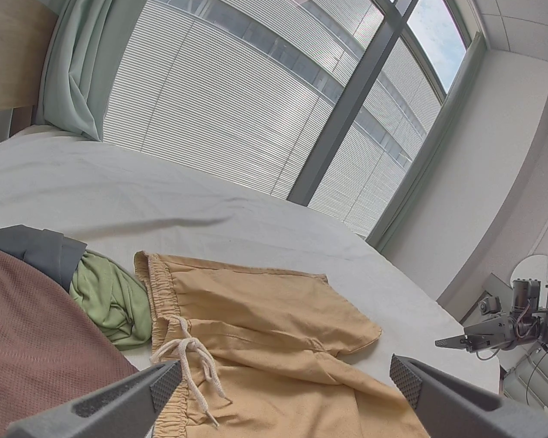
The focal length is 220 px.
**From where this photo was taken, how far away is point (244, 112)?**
119.9 centimeters.

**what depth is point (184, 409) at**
16.1 centimeters.

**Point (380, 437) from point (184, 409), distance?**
27.8 centimeters.

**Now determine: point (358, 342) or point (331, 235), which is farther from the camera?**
Point (331, 235).

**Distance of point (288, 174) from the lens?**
153.9 centimeters.

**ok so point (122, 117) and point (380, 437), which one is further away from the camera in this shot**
Point (122, 117).

